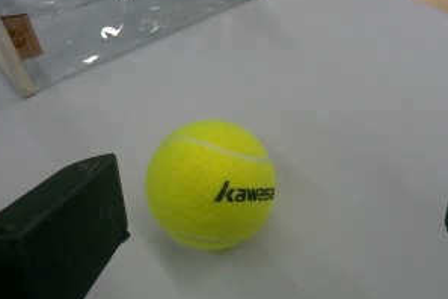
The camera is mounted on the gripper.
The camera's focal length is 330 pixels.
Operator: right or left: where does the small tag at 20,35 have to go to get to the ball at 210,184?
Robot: right
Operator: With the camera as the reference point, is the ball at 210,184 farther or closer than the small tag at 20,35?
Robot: closer
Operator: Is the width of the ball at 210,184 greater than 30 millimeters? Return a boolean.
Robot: true
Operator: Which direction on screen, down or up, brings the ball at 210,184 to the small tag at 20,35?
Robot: up
